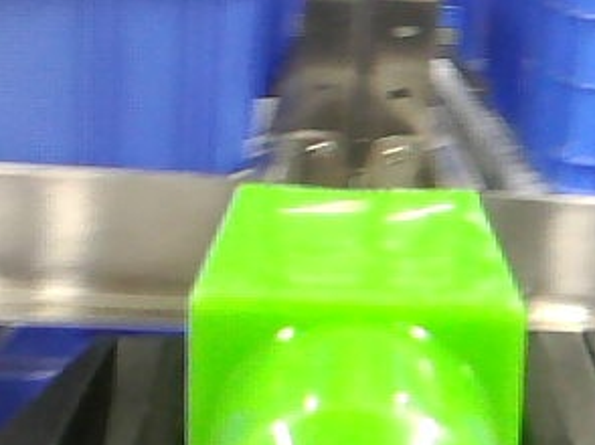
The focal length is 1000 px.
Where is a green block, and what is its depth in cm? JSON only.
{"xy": [355, 322], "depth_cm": 9.2}
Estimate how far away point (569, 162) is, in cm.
70.8
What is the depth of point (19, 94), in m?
0.647
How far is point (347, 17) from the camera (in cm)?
73.4
